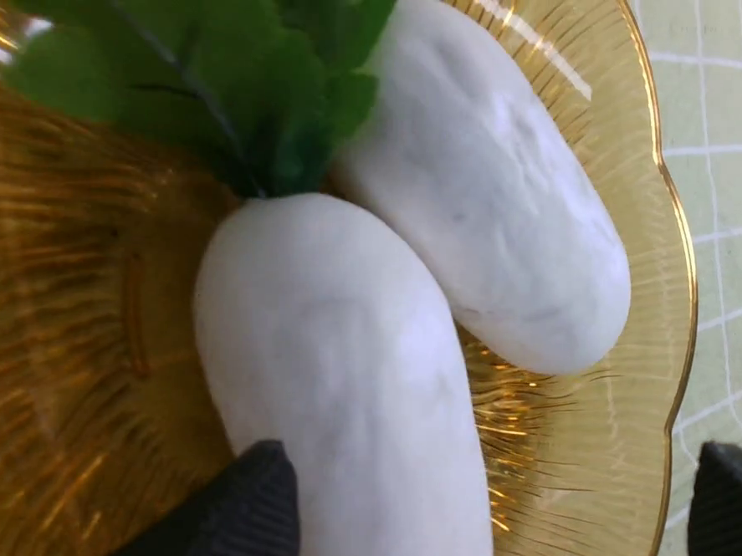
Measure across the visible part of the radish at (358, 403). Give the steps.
Real size ~ 5.3 cm
Edge pixels: (226, 429), (467, 383)
Size in pixels = sqrt((467 - 226)**2 + (429 - 383)**2) = 245 px
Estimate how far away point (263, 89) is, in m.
0.151
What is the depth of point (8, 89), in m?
0.141
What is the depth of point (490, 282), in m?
0.187
